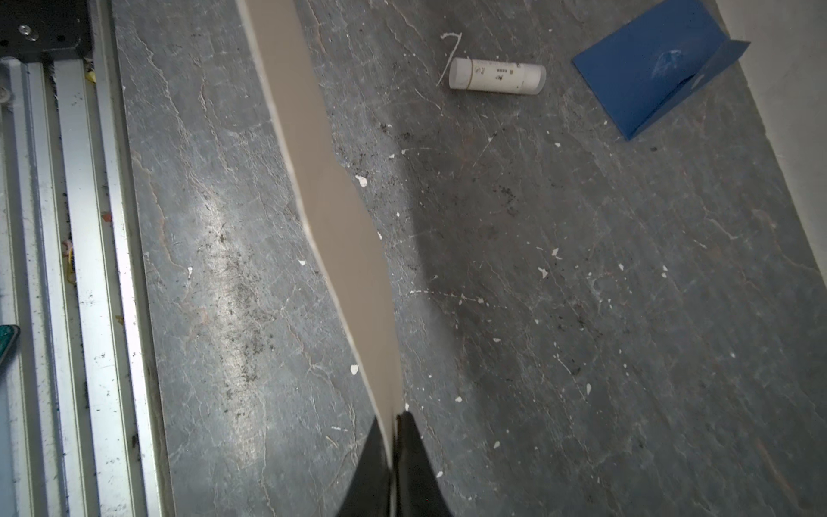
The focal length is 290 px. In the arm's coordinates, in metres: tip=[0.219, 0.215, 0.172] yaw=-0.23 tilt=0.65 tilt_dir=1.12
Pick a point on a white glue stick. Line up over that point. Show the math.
White glue stick: at (475, 74)
Where the gripper would land: (361, 353)
Offset right in the picture ≈ 0.106 m
Offset up in the picture ≈ 0.250 m
Picture right, in the arm's axes = (cos(yaw), sin(yaw)) = (cos(-0.23), sin(-0.23)) = (0.974, -0.228)
Picture up, in the arm's axes = (-sin(yaw), cos(yaw)) = (0.228, 0.974)
Move = offset right * picture right + offset up * picture up = 0.106 * (0.974, -0.228) + 0.250 * (0.228, 0.974) = (0.160, 0.219) m
Goal = tip + move = (0.219, 0.215) + (0.160, 0.219) = (0.379, 0.434) m
Length of the move = sqrt(0.160^2 + 0.219^2) = 0.271 m
Lined up before moving (within 0.02 m)? 0.271 >= 0.02, so no
